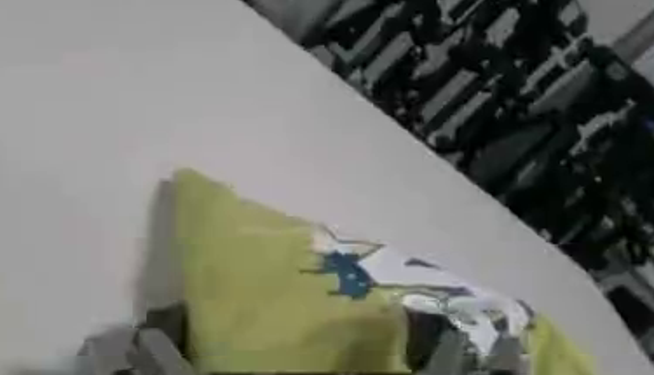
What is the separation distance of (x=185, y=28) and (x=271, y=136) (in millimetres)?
99

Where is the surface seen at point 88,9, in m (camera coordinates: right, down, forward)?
(-0.134, -0.100, 0.308)

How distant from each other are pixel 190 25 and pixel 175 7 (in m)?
0.017

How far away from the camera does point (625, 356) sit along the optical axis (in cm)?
57.3

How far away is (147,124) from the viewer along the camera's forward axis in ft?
0.901

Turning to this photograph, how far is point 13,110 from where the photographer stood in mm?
214

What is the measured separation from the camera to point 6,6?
0.838 ft

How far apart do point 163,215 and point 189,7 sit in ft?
0.732

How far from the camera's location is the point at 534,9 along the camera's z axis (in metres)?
1.312

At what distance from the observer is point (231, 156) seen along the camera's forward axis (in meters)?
0.309

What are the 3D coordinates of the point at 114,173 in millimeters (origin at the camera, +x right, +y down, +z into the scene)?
(-90, -6, 234)

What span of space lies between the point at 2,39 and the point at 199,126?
10.7 cm

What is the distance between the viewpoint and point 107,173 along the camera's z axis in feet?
0.756

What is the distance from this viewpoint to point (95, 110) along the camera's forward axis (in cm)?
25.1

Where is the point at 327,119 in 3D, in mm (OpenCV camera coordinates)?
(-1, -53, 455)

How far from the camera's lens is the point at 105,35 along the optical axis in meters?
0.301
